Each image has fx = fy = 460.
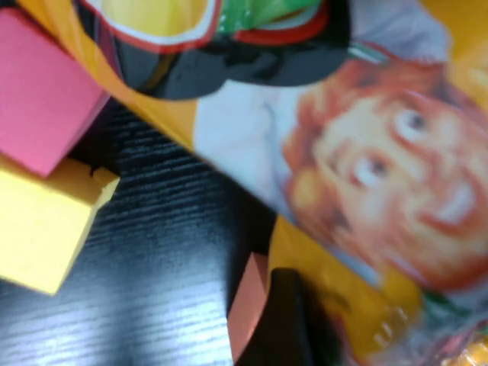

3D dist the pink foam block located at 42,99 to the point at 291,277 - 3.6 inches
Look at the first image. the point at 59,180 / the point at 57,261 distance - 1.0 inches
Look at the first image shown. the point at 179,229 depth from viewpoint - 7.5 inches
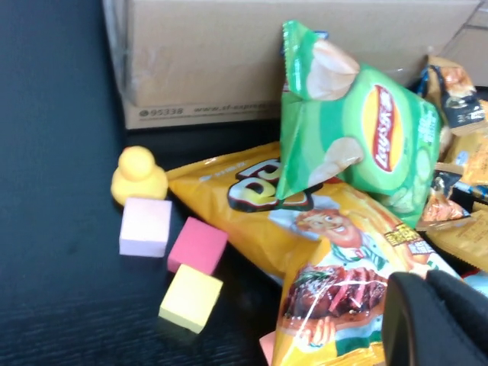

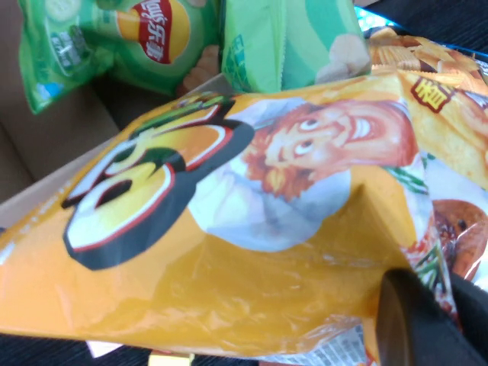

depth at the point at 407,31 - 19.5 inches
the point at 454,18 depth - 20.2 inches
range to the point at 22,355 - 17.8 inches
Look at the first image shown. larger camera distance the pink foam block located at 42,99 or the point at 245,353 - The pink foam block located at 42,99
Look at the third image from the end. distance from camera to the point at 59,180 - 5.8 inches
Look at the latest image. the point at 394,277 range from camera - 4.2 inches
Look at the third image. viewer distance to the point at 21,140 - 18.2 inches
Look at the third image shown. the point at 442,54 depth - 18.1 inches
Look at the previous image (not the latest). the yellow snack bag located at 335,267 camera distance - 11.6 inches
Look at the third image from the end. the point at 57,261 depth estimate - 5.8 inches
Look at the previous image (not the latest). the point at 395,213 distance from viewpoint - 16.1 inches
